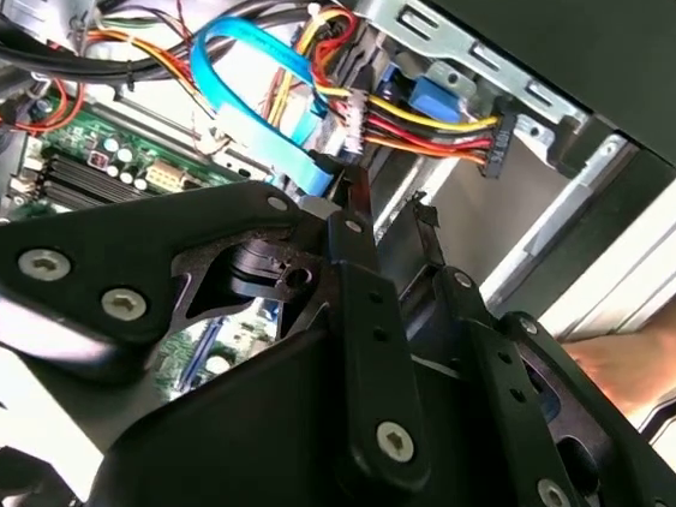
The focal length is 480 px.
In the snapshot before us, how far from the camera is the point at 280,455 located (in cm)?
6.4

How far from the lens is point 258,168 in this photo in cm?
33.0

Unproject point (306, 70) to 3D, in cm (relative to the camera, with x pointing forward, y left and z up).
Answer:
(19.3, 1.3, 7.5)

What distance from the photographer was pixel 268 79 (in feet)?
0.982

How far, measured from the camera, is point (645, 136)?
150 mm

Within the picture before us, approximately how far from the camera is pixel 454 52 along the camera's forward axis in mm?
140

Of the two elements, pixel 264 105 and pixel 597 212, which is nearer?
pixel 597 212

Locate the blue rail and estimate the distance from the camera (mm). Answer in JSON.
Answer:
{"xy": [432, 94], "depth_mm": 154}

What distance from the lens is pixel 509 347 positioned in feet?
0.318

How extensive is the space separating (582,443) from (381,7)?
121mm

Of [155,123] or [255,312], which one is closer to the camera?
[155,123]

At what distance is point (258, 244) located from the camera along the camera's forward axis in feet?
0.336

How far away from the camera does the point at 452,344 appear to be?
102mm

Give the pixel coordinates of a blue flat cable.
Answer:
(207,75)

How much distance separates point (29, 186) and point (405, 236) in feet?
0.882

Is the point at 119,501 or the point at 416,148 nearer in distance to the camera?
the point at 119,501

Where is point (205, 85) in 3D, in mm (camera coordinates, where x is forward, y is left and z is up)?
(143, 40, 51)

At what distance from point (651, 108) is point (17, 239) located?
171 mm
